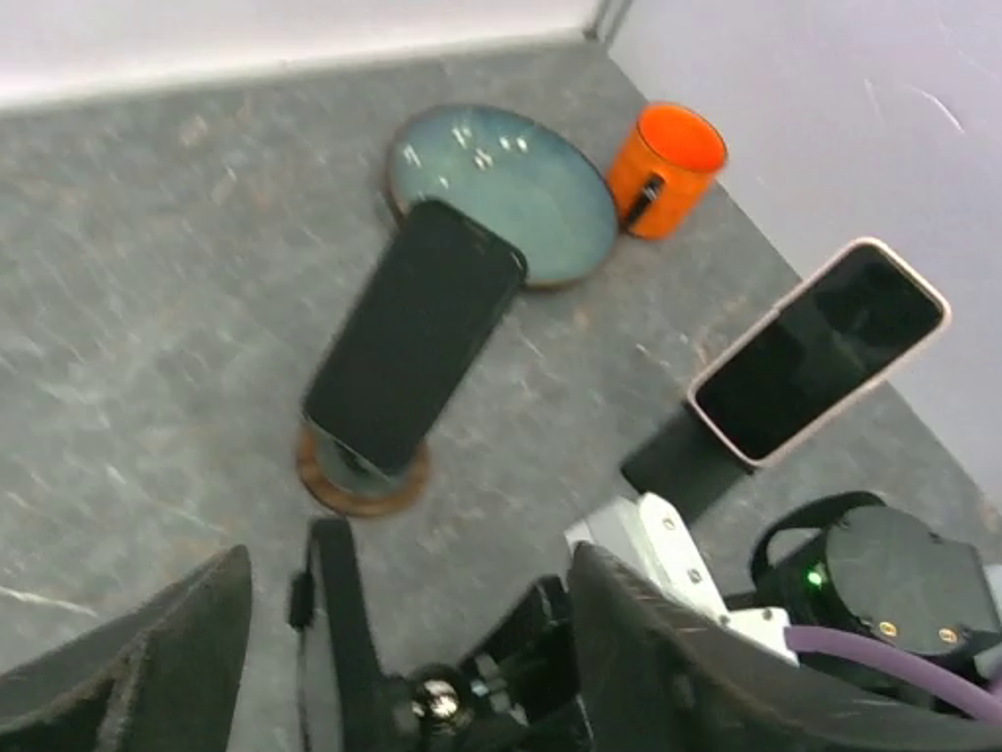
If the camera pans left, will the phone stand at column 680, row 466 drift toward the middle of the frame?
no

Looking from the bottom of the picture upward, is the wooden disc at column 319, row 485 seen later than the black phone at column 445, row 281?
no

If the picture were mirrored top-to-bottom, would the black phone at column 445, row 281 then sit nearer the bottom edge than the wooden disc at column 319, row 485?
yes

